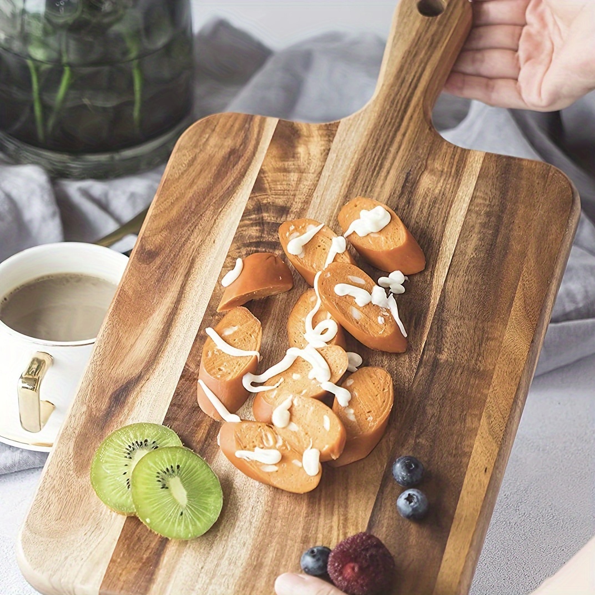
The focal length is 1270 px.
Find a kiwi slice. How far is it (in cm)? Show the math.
Position in the image: (176, 493)
Edges: (144, 457), (208, 529)
Apparent size = √((208 - 144)² + (529 - 457)²) = 96 px
Physical size ≈ 4.9 cm
Depth = focal length · physical size / apparent size = 1270 · 4.9 / 96 = 64.8 cm
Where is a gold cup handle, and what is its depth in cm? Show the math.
Position in the image: (31, 393)
Edges: (31, 431), (38, 351)
Apparent size = √((38 - 31)² + (431 - 351)²) = 80 px
Physical size ≈ 4.5 cm
Depth = focal length · physical size / apparent size = 1270 · 4.5 / 80 = 71.4 cm
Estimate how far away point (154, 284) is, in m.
0.73
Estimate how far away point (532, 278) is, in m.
0.73
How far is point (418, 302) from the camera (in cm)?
72.3
